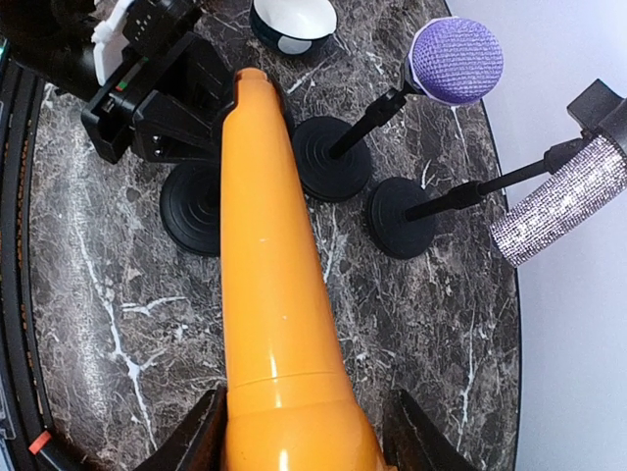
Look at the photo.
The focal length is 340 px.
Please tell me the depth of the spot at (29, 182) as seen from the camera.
about 0.291 m
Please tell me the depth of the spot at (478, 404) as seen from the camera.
about 0.450 m
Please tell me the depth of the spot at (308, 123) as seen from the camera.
about 0.397 m
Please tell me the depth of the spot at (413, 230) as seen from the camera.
about 0.423 m
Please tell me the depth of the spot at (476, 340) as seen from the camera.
about 0.461 m
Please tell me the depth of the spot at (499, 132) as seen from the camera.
about 0.547 m
